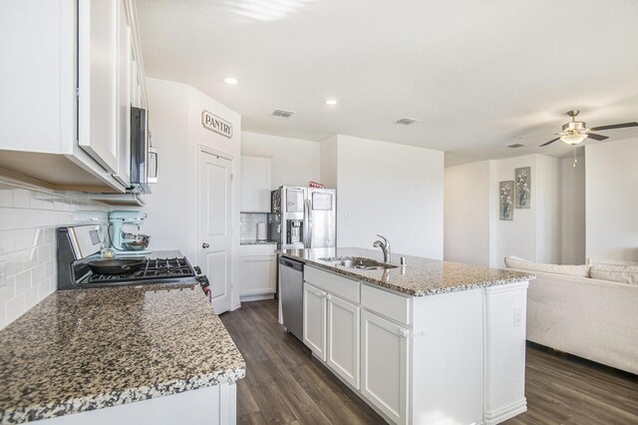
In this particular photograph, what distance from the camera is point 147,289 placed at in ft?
5.11

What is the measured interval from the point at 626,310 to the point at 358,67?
307cm

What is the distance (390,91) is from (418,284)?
266 centimetres

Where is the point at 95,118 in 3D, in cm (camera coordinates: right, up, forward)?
(-53, 22, 76)

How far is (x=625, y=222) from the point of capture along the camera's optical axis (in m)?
5.34

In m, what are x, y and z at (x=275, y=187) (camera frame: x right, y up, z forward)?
(-0.77, 0.45, 5.67)

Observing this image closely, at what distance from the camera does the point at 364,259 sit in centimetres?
296

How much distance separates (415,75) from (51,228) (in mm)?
3237

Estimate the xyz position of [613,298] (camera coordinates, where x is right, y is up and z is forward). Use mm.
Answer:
(2398, -702, 2609)

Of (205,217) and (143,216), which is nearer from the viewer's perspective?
(143,216)

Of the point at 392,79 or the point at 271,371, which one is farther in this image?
the point at 392,79

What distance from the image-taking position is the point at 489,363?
200 centimetres

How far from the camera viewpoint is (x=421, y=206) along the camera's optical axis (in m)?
6.50

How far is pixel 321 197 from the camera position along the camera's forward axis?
5285 millimetres

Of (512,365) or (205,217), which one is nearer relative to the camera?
(512,365)

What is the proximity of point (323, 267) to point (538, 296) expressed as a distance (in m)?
2.14

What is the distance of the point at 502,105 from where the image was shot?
13.4 feet

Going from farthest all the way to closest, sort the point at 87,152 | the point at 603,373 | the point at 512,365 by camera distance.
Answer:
the point at 603,373 > the point at 512,365 > the point at 87,152

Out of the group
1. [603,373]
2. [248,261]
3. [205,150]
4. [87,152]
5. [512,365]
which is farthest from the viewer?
[248,261]

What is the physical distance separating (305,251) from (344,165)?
2537 mm

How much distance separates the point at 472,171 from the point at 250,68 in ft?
21.3

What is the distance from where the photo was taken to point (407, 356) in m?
1.74

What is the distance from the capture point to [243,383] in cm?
252
